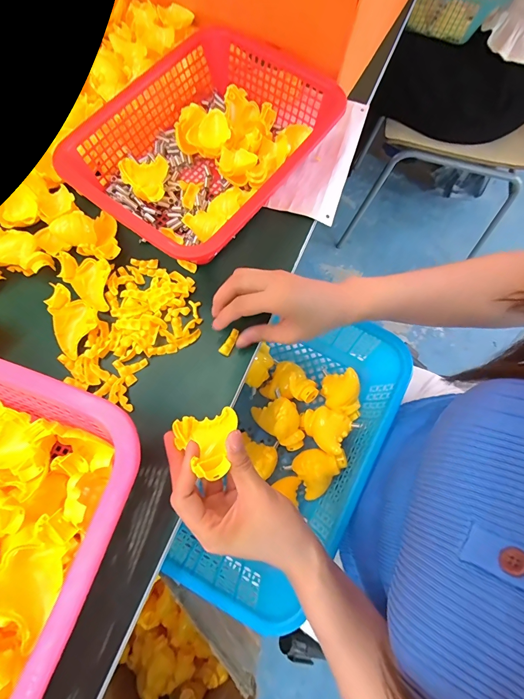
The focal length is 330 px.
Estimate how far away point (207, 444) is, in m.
0.264
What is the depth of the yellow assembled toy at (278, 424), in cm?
43.9
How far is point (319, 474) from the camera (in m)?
0.397
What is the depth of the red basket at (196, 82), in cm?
39.0
